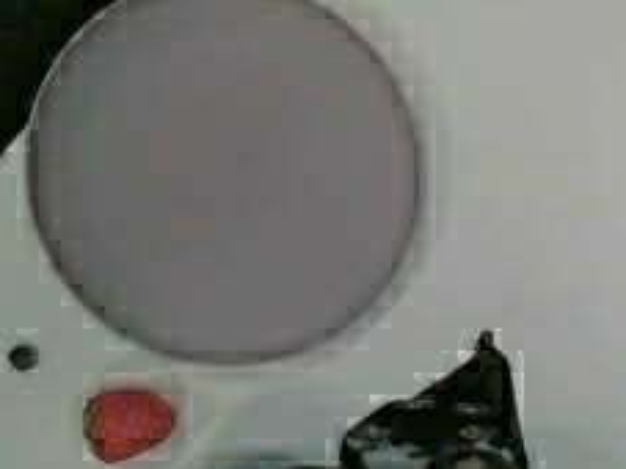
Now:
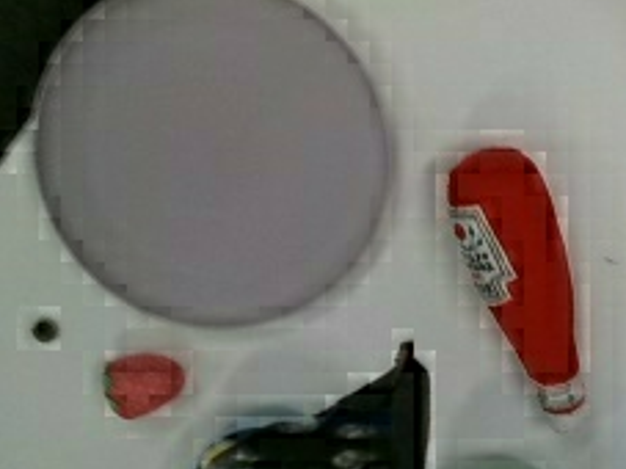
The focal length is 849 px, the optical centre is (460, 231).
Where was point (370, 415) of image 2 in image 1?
on the gripper
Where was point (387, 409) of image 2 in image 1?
on the gripper
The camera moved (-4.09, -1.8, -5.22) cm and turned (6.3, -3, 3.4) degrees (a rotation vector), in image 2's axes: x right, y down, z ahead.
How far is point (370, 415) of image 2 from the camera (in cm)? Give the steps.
In image 1: it moves with the camera, so can't triangulate
Estimated depth ~ 12.7 cm
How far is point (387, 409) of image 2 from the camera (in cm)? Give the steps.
In image 1: it moves with the camera, so can't triangulate
Estimated depth ~ 13.0 cm
